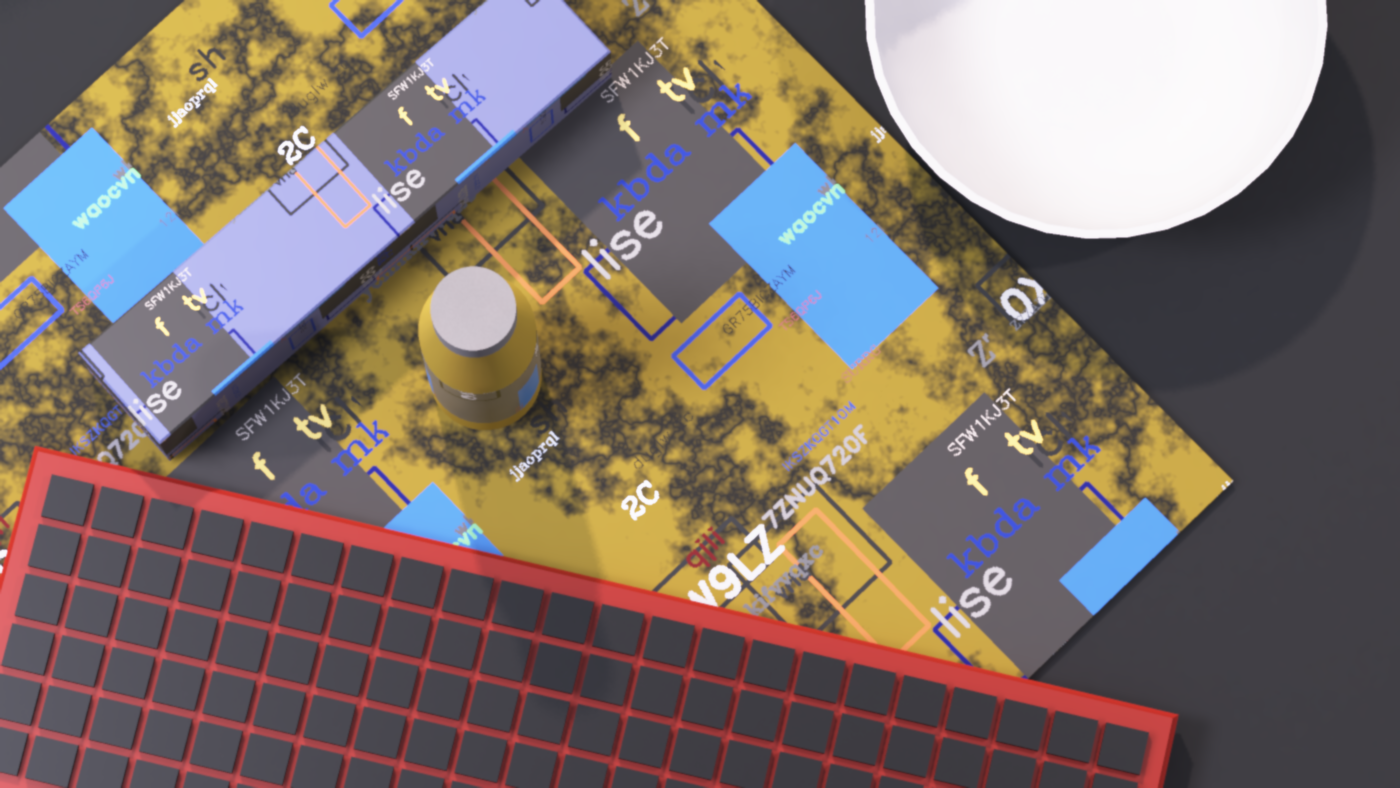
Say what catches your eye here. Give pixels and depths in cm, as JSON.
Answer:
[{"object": "bottle", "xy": [480, 349], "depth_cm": 167.2}]

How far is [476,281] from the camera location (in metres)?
1.68

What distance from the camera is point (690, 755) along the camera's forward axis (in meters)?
1.75

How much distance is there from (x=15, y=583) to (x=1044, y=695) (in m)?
0.38

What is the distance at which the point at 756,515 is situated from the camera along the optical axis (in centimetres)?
178.6

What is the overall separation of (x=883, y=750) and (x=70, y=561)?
0.31 meters

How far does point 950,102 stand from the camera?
180.7 centimetres

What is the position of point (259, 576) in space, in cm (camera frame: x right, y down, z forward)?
(-16.2, 6.7, 176.3)

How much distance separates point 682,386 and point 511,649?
0.396 feet

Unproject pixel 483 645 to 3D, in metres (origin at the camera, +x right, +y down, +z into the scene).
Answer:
(-0.080, 0.092, 1.761)

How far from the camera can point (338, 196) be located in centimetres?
176.8

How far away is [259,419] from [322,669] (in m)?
0.10

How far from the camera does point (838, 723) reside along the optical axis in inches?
69.18

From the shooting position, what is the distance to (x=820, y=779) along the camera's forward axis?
175.3 cm

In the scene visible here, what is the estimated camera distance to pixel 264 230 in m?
1.77
